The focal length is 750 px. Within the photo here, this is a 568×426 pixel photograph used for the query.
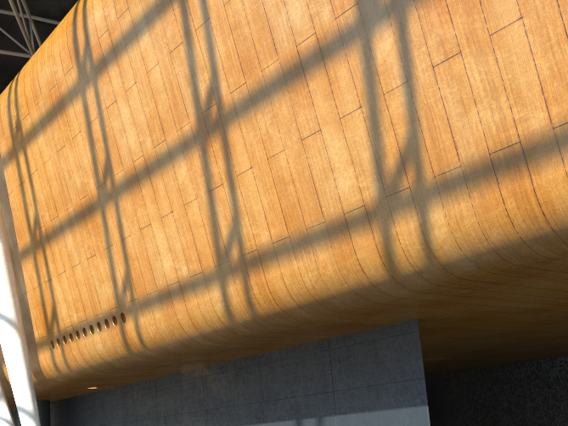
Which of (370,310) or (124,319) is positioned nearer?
(370,310)

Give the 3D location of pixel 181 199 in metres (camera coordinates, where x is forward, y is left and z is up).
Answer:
(9.41, 1.28, 0.16)

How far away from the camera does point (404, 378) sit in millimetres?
9018

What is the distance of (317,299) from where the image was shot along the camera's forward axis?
7.95 m

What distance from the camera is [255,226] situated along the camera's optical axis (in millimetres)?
8414

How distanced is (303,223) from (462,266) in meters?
1.85

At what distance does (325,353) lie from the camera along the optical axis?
1019 centimetres

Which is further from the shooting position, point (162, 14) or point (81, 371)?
point (81, 371)

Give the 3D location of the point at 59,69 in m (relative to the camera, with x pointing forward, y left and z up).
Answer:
(11.30, 3.30, 2.09)

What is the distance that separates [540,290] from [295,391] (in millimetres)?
4166

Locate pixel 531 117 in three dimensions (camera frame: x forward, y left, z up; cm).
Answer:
(584, -188, 72)

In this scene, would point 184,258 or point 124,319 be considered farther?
point 124,319

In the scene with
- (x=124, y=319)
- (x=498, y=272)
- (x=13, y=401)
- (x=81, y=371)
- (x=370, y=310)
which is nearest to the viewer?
(x=498, y=272)

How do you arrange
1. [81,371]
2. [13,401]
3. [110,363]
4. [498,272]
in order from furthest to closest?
[13,401] > [81,371] > [110,363] > [498,272]

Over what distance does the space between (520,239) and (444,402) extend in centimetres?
1645

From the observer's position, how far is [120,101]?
10.1 metres

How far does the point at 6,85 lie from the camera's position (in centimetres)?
3349

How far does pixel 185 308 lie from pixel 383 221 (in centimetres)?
362

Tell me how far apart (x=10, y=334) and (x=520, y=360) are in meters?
11.0

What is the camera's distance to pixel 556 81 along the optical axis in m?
5.66

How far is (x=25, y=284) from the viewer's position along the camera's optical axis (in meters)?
13.4

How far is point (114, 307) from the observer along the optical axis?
11065 mm

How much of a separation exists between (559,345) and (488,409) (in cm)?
677
